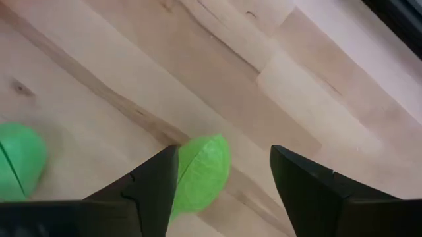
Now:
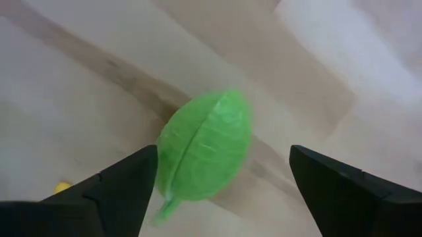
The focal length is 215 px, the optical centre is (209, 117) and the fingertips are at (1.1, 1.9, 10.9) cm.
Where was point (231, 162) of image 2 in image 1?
[213, 185]
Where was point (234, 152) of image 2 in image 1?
[215, 178]
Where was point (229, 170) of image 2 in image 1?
[212, 190]
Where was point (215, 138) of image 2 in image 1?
[202, 168]
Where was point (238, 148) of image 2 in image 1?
[217, 176]
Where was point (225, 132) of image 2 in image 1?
[209, 164]
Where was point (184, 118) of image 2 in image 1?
[183, 153]
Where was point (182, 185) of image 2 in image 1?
[179, 197]
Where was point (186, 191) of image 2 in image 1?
[182, 202]
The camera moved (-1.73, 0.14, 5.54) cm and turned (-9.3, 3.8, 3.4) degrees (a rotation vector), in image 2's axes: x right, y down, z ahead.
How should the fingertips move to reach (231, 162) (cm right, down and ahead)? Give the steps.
Same point in image 1: (213, 185)
Lens distortion: small
Corrected for the turn = (213, 185) rotated by (9.3, -3.8, -3.4) degrees = (202, 148)
Parallax in x = 202 - 231 = -29 px
Pixels from centre = 202 - 209 = -7 px
Depth = (focal length * move right - pixels from centre * move ahead) / parallax = (215 * (-1.73) - (-7) * 5.54) / (-29) = (-371.95 - (-38.78)) / (-29) = -333.17 / (-29) = 11.5 cm
Right of the camera = (x - centre x) * depth / focal length = (231 - 209) * 11.5 / 215 = 1.2 cm
Down from the camera = (y - centre y) * depth / focal length = (162 - 117) * 11.5 / 215 = 2.4 cm
From the fingertips = (right, down, depth) - fingertips = (1.2, 2.4, 11.5) - (1.1, 1.9, 10.9) = (0.1, 0.5, 0.6) cm
Between the fingers? yes
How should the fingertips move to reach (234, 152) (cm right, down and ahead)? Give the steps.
Same point in image 1: (215, 178)
Lens distortion: small
Corrected for the turn = (215, 178) rotated by (9.3, -3.8, -3.4) degrees = (203, 142)
Parallax in x = 203 - 234 = -31 px
Pixels from centre = 203 - 209 = -6 px
Depth = (focal length * move right - pixels from centre * move ahead) / parallax = (215 * (-1.73) - (-6) * 5.54) / (-31) = (-371.95 - (-33.24)) / (-31) = -338.71 / (-31) = 10.9 cm
Right of the camera = (x - centre x) * depth / focal length = (234 - 209) * 10.9 / 215 = 1.3 cm
Down from the camera = (y - centre y) * depth / focal length = (152 - 117) * 10.9 / 215 = 1.8 cm
From the fingertips = (right, down, depth) - fingertips = (1.3, 1.8, 10.9) - (1.1, 1.9, 10.9) = (0.2, -0.1, 0.0) cm
Between the fingers? yes
